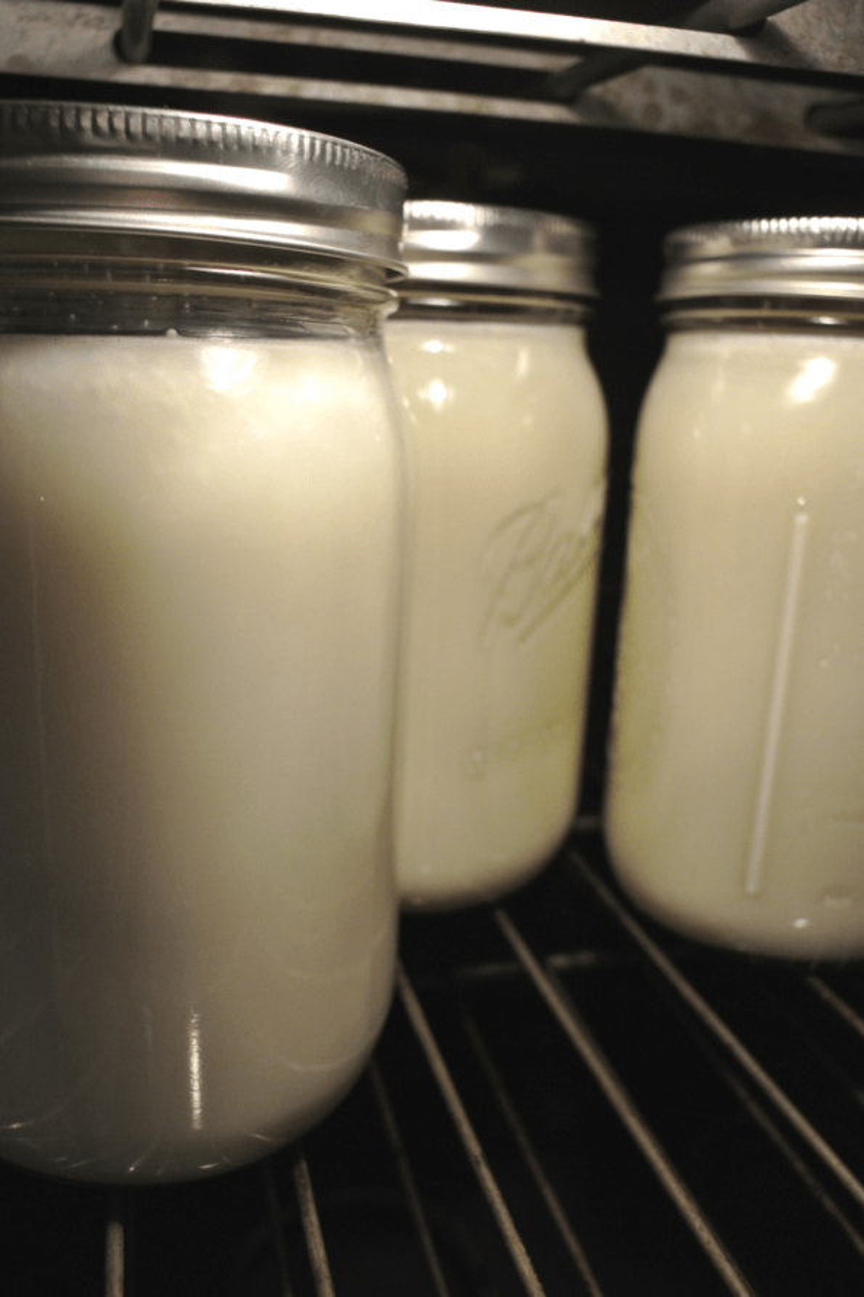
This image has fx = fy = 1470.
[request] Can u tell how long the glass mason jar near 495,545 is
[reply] The physical length of the glass mason jar near 495,545 comes to roughly 0.180 metres.
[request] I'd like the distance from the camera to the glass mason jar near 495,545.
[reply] The glass mason jar near 495,545 is at a depth of 0.377 metres.
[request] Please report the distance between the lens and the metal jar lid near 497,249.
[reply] The distance between the lens and the metal jar lid near 497,249 is 0.356 metres.
